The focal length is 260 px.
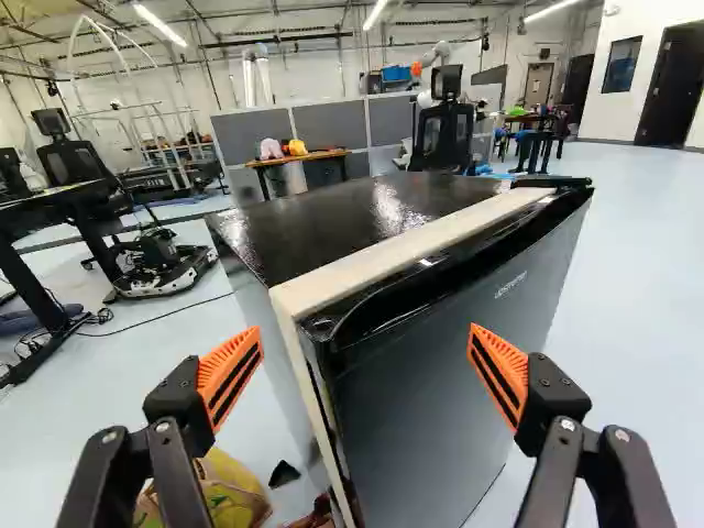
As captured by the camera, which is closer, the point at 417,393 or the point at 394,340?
the point at 394,340

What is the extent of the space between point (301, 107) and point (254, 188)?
3.477 feet

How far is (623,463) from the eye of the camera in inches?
3.45

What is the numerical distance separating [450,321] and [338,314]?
0.11m

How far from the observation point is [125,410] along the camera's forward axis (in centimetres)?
101.0

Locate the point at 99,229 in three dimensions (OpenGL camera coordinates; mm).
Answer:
(-1773, 312, -1721)

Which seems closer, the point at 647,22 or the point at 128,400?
the point at 128,400

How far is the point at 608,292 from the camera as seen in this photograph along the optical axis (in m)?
1.34

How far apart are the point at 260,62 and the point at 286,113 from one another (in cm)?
63.3

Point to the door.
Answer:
(440, 385)

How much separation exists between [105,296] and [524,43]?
391.91 inches

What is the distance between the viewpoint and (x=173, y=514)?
0.249 ft

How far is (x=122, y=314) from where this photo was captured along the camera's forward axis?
5.380 feet

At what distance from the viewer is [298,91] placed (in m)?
6.64

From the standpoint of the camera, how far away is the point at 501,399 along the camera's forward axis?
0.451ft

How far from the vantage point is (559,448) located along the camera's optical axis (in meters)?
0.10

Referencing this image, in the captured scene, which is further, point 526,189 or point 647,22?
point 647,22

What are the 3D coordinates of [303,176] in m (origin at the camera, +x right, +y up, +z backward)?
(-0.704, 1.163, -3.065)
